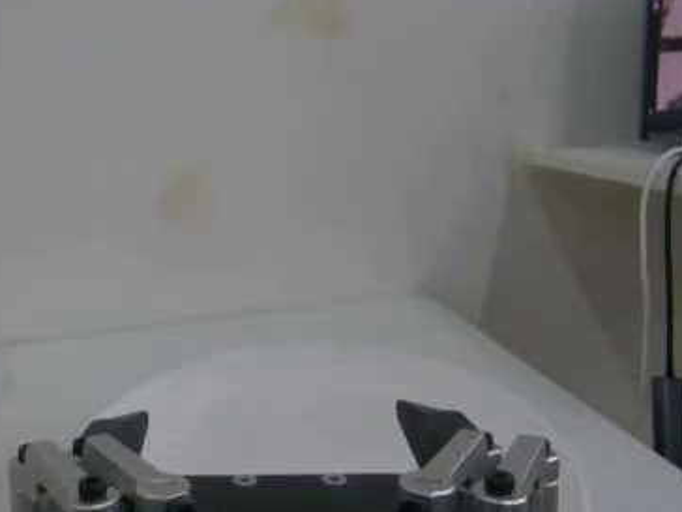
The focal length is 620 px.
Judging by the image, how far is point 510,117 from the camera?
0.74 meters

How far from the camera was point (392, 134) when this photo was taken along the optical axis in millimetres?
691

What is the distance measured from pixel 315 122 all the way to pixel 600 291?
0.45m

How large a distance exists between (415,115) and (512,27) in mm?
142

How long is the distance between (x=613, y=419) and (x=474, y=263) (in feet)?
1.11

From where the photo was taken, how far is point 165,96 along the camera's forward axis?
1.941ft

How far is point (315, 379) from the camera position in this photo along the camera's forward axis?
509 mm

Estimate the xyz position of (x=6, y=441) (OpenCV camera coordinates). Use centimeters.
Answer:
(-25.4, 14.2, 43.4)

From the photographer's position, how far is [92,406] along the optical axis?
48.7 cm

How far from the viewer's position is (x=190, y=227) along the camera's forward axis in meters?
0.64

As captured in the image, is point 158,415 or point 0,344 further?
point 0,344

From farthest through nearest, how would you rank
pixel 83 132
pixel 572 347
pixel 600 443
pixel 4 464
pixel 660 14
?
1. pixel 572 347
2. pixel 660 14
3. pixel 83 132
4. pixel 600 443
5. pixel 4 464

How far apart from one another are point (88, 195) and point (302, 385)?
28.8 centimetres

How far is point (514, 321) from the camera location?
81.8 centimetres

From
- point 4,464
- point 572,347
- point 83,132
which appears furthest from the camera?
point 572,347

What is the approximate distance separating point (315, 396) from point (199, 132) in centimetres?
29.1

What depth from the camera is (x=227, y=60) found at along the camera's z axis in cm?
60.5

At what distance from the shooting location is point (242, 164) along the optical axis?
63.8 centimetres

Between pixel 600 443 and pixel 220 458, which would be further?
pixel 600 443

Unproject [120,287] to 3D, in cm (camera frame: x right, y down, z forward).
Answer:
(-23.2, 3.3, 62.5)

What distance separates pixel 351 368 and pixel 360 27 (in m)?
0.35

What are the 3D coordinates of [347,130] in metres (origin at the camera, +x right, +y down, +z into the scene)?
(0.005, -0.133, 0.670)

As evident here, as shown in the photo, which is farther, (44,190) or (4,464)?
(44,190)
